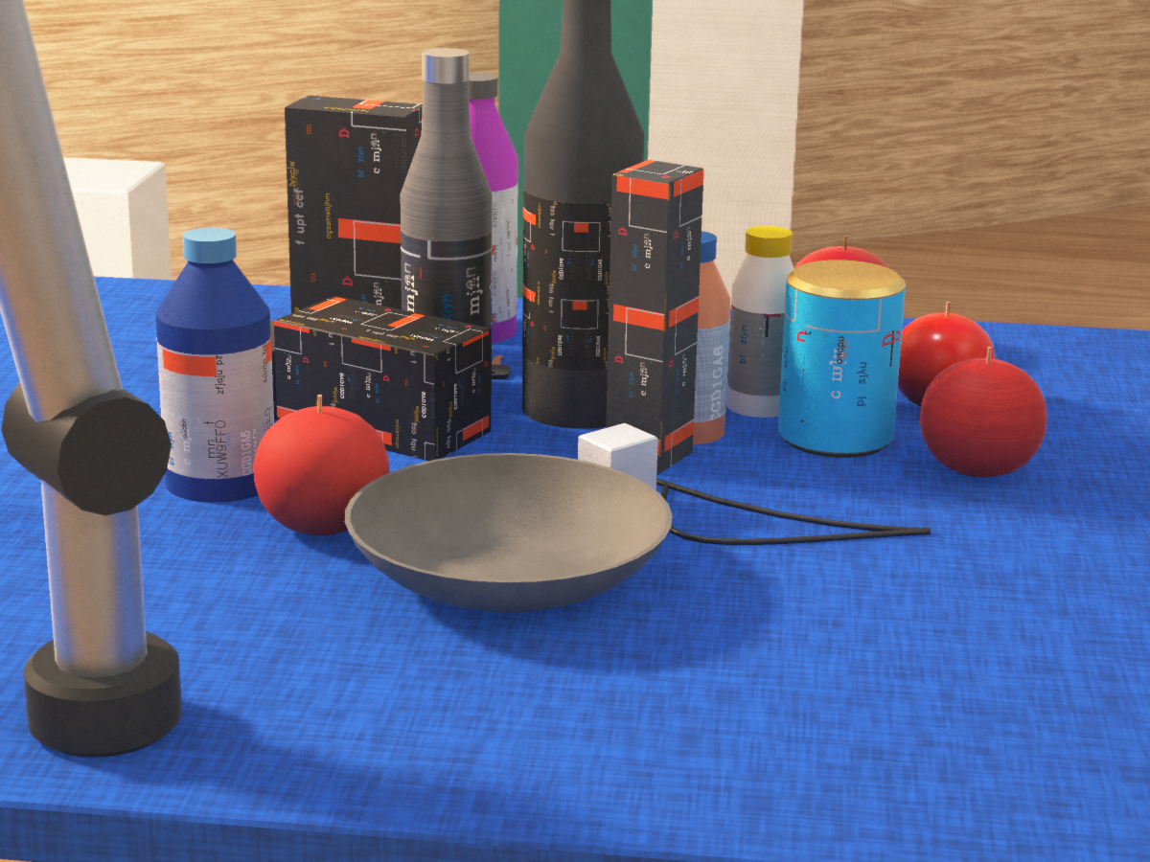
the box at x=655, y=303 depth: 1.24 m
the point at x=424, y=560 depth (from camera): 1.14 m
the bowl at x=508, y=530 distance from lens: 1.18 m
